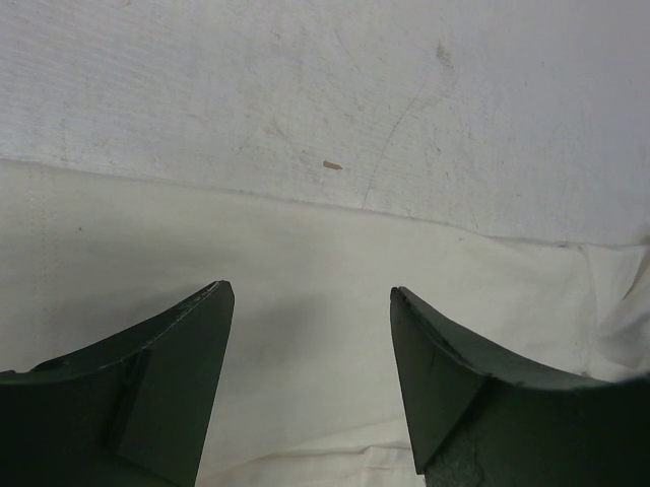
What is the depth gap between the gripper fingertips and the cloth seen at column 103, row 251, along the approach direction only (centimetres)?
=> 1.1 centimetres along the approach axis.
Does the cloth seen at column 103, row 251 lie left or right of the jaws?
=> I'd say left.
